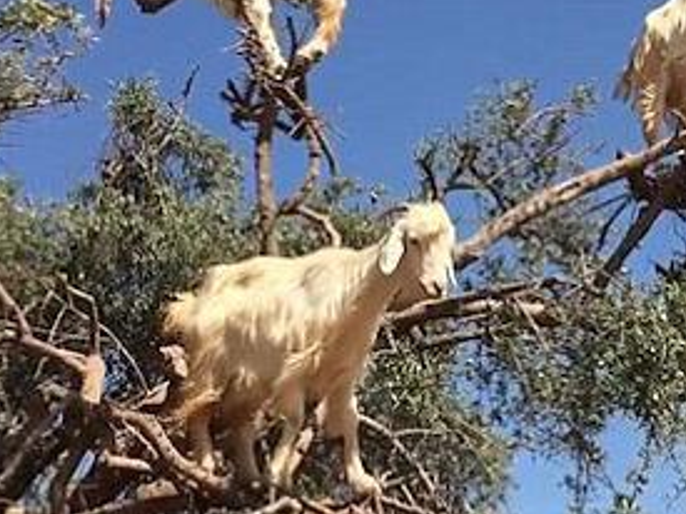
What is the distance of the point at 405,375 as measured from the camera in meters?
8.43

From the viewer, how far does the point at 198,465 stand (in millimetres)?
6765

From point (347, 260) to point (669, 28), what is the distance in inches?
141

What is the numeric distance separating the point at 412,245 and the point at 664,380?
173 centimetres

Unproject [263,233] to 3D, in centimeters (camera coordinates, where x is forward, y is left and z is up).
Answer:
(868, 38, 11)

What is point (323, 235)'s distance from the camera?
9449 millimetres

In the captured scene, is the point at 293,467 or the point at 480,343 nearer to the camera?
the point at 293,467

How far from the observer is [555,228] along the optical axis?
976 centimetres

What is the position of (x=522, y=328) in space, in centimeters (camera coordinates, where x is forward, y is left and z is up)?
(829, -82, -32)

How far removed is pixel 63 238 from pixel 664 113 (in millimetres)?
3364

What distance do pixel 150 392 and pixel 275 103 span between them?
1.81 m

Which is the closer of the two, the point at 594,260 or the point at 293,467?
the point at 293,467

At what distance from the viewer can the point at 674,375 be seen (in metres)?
7.54

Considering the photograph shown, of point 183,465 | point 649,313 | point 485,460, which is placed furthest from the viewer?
point 485,460

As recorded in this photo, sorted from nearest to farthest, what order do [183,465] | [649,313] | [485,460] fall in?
[183,465], [649,313], [485,460]

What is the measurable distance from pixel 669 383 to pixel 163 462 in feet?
7.39

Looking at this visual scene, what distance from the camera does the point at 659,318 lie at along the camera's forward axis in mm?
7643

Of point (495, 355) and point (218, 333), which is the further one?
point (495, 355)

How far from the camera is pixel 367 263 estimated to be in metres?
6.51

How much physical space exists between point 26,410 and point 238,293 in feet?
8.21

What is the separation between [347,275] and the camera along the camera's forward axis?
6.54 metres

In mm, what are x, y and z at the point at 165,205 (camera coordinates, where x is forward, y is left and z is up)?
(9817, 953, 276)

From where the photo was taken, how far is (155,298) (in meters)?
9.64
